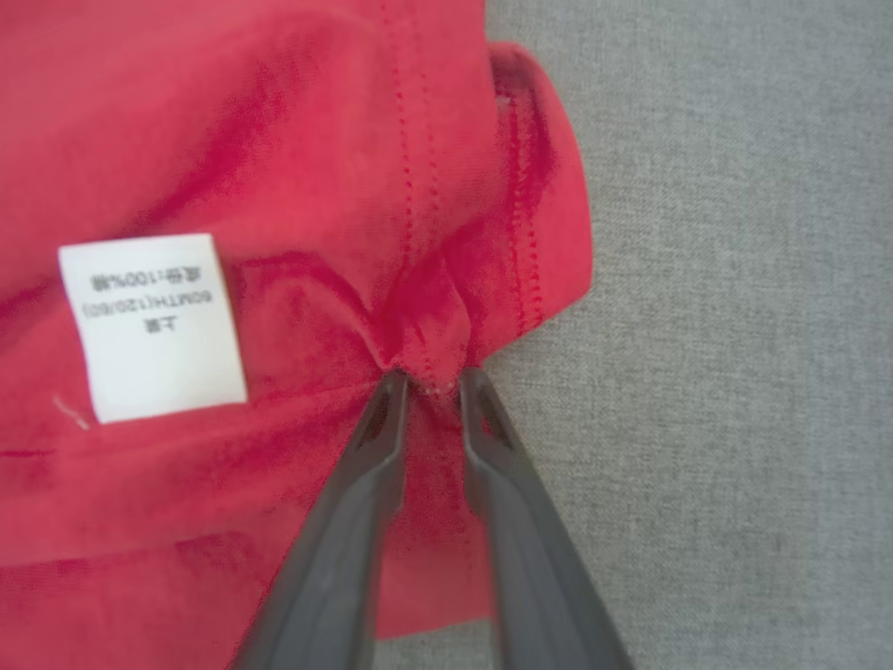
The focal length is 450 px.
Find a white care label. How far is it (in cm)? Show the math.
Pixel: (145, 287)
Opposite edges: (135, 238), (169, 412)
Size in the image = sqrt((169 - 135)^2 + (412 - 238)^2) = 177 px
True size ≈ 3.4 cm
Distance = focal length * true size / size in the image = 450 * 3.4 / 177 = 8.6 cm
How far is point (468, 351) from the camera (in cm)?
10.6
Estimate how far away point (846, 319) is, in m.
0.115
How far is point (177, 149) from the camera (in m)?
0.088
